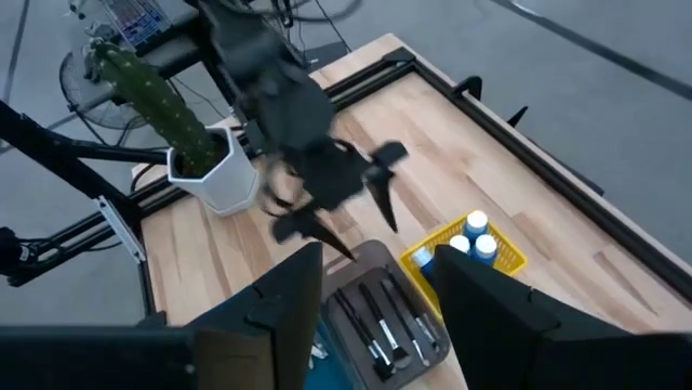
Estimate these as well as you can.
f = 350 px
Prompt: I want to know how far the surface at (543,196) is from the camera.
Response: Approximately 60.6 centimeters.

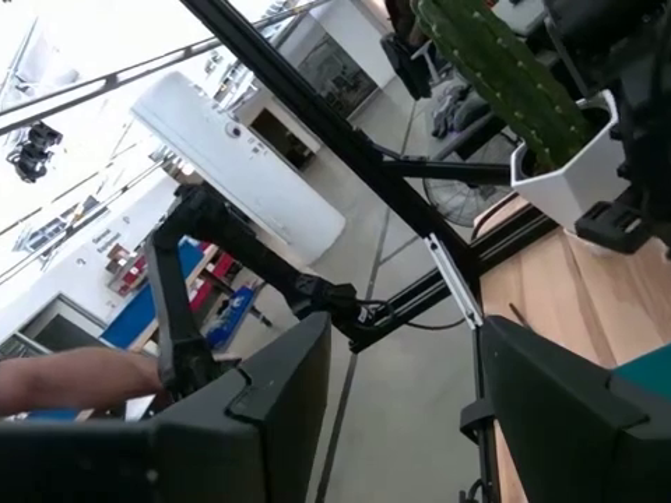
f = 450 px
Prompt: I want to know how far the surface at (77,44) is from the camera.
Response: Approximately 367.3 centimeters.

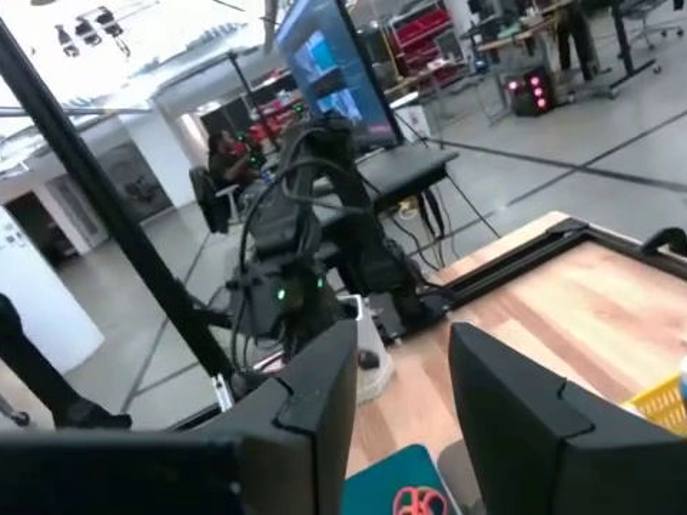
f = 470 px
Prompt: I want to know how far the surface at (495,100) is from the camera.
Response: Approximately 608.3 centimeters.

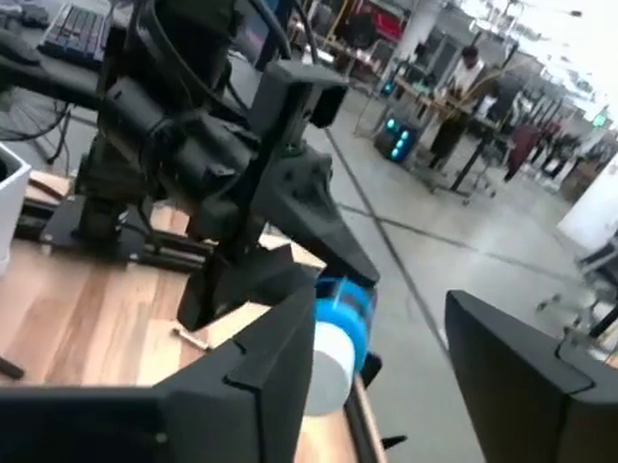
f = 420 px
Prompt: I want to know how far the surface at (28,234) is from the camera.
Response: Approximately 59.6 centimeters.

